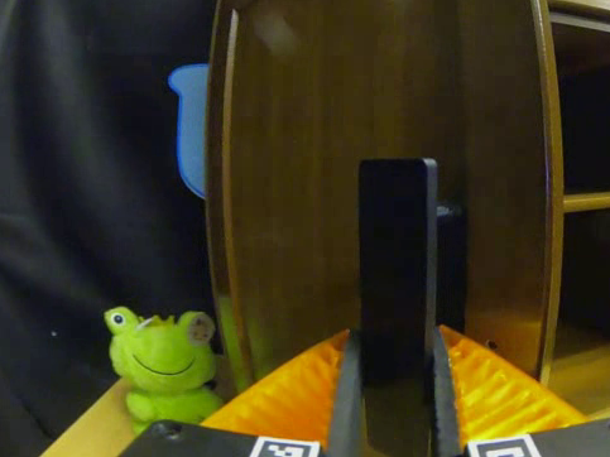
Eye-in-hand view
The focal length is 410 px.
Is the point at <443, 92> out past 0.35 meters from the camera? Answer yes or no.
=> no
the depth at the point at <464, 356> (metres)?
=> ~0.12 meters
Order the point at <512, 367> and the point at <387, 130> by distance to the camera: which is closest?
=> the point at <512, 367>
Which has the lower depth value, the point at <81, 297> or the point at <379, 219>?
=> the point at <379, 219>
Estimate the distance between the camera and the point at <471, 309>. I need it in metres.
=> ~0.15 meters
